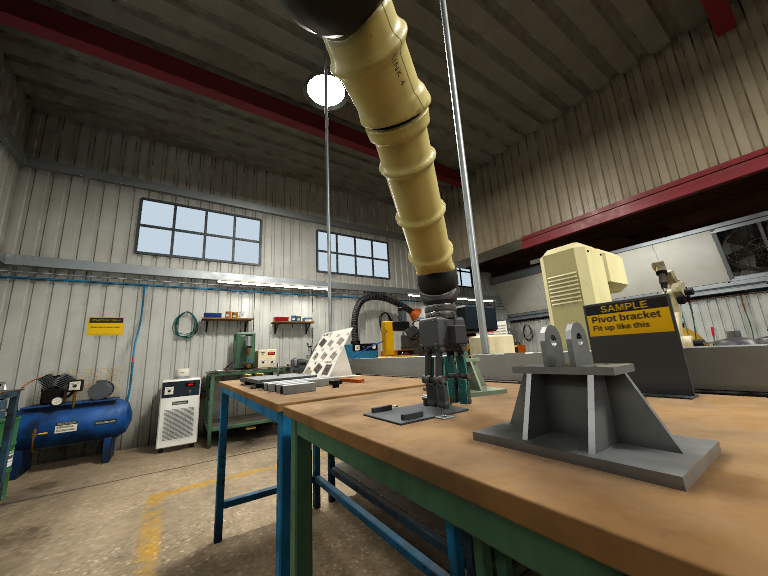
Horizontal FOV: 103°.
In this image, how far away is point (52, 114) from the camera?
3989 mm

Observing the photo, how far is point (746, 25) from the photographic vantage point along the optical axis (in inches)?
119.24

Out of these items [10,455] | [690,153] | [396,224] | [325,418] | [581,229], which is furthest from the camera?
[396,224]

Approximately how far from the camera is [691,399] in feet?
1.835

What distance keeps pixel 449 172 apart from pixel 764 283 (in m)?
5.205

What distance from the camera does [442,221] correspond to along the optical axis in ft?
1.666

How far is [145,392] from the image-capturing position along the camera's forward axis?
12.914 ft

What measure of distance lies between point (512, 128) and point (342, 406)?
5.336 metres

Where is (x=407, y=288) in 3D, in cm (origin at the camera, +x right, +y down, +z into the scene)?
(51.7, 1.1, 673.0)

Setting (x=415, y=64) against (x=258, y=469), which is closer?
(x=258, y=469)

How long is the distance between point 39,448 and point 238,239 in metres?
3.222

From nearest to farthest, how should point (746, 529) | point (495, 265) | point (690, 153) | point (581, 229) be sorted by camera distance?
point (746, 529)
point (690, 153)
point (581, 229)
point (495, 265)

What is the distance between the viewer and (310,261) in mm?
5579

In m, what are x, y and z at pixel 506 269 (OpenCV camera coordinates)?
(3.234, -0.488, 8.081)

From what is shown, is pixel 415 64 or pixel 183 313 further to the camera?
pixel 183 313

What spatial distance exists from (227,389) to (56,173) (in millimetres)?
4468

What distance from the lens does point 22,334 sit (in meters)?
3.463

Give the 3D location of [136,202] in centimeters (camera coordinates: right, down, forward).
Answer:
(-347.5, -120.0, 429.8)

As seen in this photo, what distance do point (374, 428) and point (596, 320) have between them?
1.898 ft

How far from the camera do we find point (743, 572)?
0.490ft

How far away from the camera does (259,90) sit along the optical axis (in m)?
3.833

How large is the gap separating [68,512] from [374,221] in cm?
573.3
